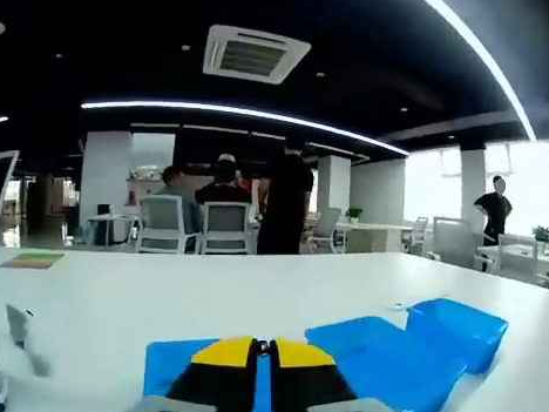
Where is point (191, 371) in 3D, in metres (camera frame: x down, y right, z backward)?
(0.057, -0.028, -0.067)

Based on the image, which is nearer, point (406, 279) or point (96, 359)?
point (96, 359)

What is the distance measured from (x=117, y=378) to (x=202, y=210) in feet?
7.252

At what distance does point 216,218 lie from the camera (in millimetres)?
2367

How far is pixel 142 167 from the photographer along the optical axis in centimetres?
347.5

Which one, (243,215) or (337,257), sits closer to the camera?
(337,257)

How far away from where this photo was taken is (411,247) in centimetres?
397.6

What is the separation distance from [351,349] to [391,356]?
0.059 metres

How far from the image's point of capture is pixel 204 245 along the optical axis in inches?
90.48

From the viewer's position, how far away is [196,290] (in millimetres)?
515

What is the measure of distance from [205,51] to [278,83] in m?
1.085

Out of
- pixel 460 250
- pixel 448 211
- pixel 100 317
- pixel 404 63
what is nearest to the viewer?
pixel 100 317

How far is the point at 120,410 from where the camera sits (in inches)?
5.37

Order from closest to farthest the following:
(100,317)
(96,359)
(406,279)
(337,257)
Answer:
(96,359), (100,317), (406,279), (337,257)

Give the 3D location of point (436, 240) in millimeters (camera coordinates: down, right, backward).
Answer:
(268, 1468, -1860)

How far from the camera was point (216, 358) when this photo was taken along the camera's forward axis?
0.256ft

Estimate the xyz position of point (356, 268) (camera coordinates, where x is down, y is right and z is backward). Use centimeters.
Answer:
(22.0, 29.9, -84.4)

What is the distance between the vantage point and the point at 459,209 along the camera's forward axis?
392.2 centimetres

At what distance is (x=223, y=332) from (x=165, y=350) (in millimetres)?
153

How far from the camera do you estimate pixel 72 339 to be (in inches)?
8.64

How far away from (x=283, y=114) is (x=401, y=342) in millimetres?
4040

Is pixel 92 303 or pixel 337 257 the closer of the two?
pixel 92 303

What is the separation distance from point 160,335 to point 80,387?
0.162 metres
